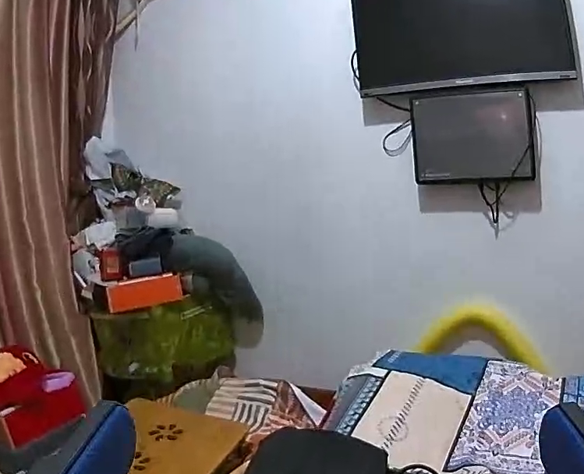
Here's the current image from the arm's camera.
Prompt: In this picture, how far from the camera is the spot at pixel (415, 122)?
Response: 1.46 metres

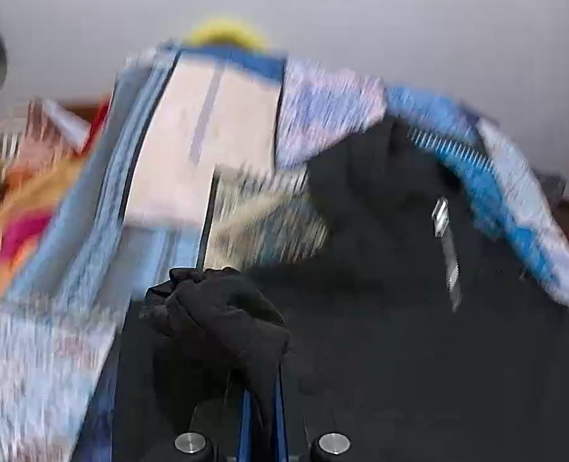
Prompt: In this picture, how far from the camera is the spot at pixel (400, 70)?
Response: 1.29 metres

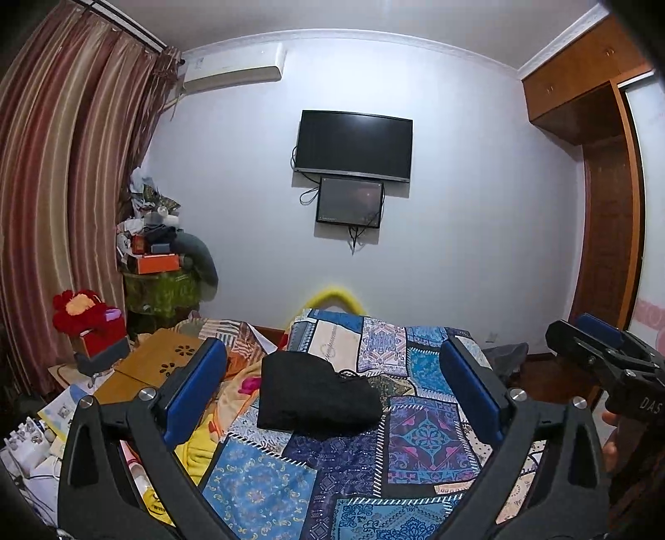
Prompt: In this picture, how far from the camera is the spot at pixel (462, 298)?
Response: 1.61 metres

